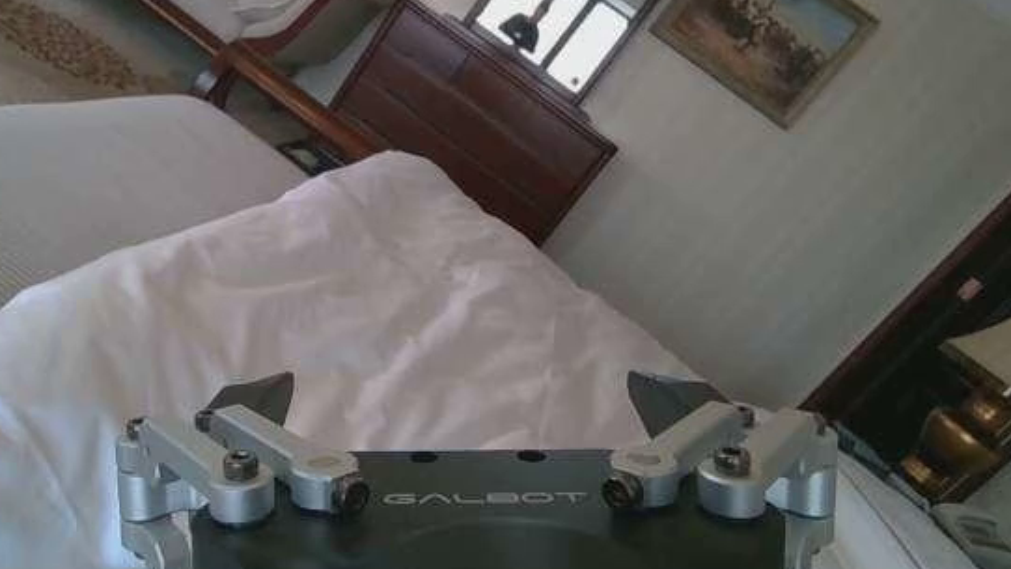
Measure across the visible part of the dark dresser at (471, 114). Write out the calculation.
Real size ≈ 113.5 cm
Endpoints: (369, 48), (584, 188)
Size in the image = sqrt((584 - 369)^2 + (188 - 48)^2) = 257 px
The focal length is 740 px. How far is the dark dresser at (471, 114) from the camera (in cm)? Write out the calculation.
Distance = focal length * real size / size in the image = 740 * 113.5 / 257 = 326.8 cm
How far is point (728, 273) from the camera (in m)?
3.657
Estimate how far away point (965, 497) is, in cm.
239.5
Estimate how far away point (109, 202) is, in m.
1.103
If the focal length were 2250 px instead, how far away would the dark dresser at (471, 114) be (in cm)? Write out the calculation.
Distance = focal length * real size / size in the image = 2250 * 113.5 / 257 = 993.7 cm
